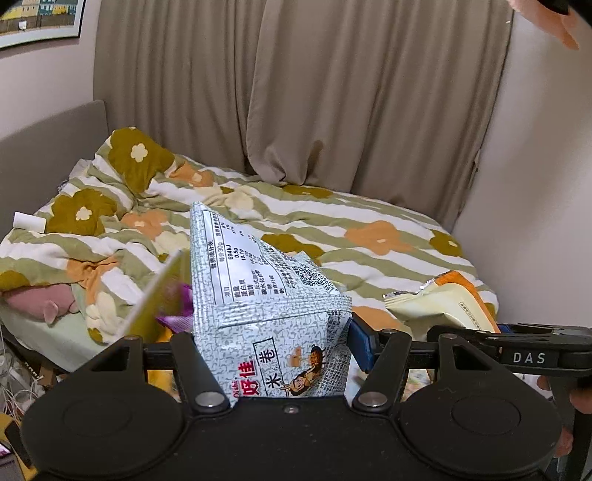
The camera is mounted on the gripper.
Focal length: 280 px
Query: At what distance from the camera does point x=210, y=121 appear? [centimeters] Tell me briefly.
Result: The depth of point x=210, y=121 is 122.6 cm.
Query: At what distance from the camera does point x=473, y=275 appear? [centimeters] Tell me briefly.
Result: The depth of point x=473, y=275 is 96.2 cm.
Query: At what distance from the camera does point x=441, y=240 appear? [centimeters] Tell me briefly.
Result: The depth of point x=441, y=240 is 113.3 cm.
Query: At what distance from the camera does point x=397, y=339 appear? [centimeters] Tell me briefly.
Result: The depth of point x=397, y=339 is 9.5 cm.
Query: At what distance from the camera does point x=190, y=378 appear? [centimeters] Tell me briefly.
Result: The depth of point x=190, y=378 is 6.9 cm.
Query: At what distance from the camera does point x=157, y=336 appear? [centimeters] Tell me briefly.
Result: The depth of point x=157, y=336 is 32.2 cm.
